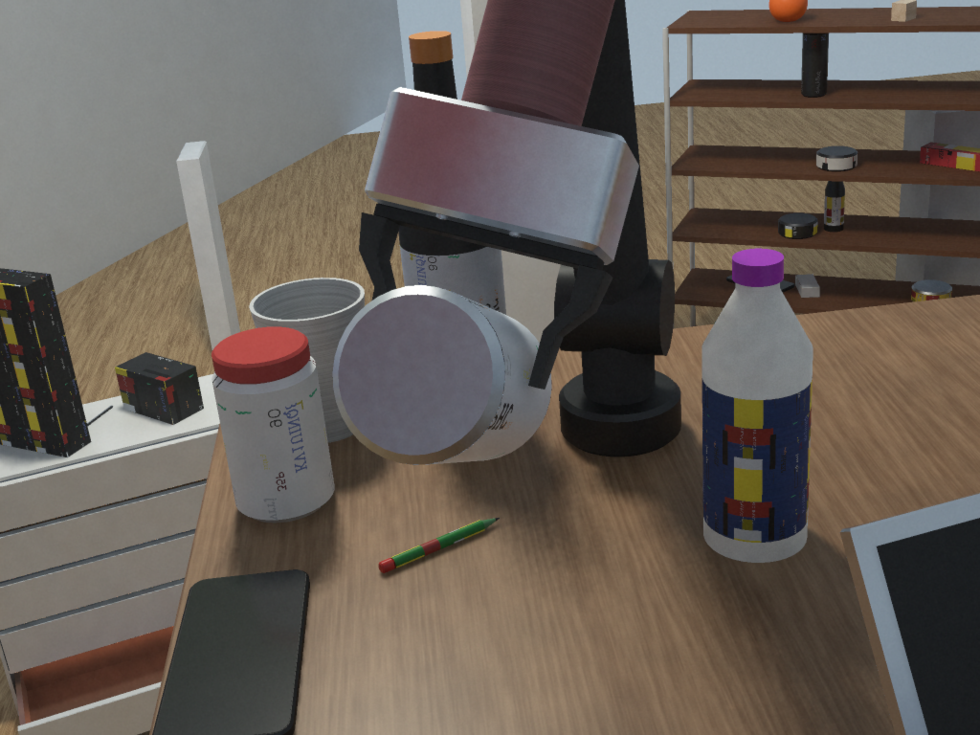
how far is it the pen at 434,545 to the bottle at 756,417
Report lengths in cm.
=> 22.8 centimetres
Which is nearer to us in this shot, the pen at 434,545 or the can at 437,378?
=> the can
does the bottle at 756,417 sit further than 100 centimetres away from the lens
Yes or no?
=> no
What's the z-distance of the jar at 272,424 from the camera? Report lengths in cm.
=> 83.9 centimetres
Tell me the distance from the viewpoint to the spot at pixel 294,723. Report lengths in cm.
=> 67.8 centimetres
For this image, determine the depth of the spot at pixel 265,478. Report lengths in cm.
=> 85.6 centimetres
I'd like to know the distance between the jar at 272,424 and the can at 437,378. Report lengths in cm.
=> 35.6 centimetres
